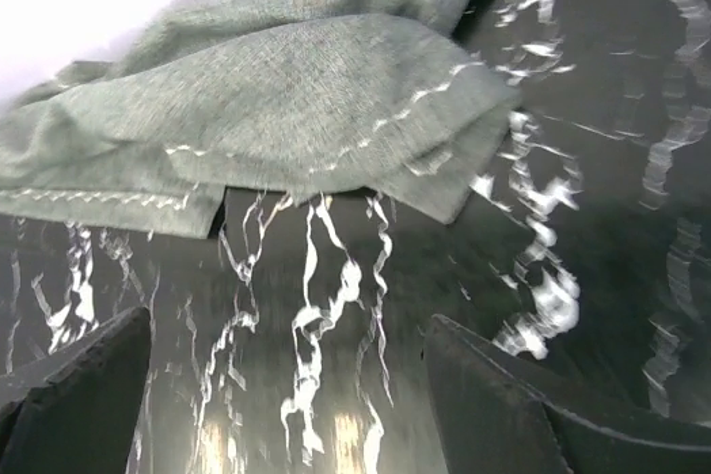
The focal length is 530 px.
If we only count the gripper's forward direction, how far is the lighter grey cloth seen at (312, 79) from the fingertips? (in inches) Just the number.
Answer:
6.2
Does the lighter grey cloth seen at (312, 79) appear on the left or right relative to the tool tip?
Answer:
right
